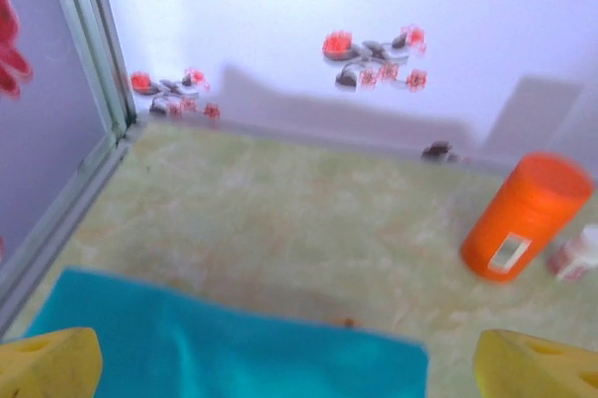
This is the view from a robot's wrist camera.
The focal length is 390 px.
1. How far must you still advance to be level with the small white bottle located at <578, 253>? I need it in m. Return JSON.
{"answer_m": 0.196}
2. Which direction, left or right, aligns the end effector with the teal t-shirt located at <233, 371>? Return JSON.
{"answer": "left"}
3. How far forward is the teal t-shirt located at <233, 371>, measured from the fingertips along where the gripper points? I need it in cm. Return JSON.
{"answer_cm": 6.9}
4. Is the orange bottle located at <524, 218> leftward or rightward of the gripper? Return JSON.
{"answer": "right"}
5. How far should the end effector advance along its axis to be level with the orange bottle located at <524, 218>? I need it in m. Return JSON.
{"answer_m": 0.178}
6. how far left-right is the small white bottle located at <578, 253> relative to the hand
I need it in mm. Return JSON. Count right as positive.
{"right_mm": 243}
